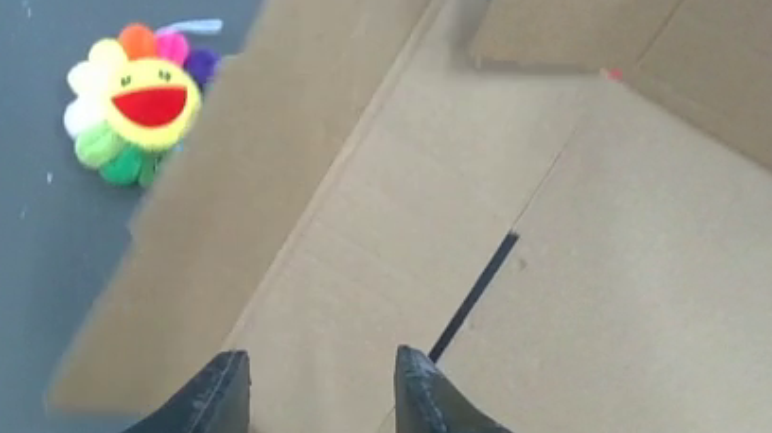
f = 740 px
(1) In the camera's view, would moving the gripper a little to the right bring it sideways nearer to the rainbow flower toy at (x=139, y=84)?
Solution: No.
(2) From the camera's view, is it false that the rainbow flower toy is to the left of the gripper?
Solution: No.
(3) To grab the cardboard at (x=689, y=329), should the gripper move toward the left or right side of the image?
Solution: Right.
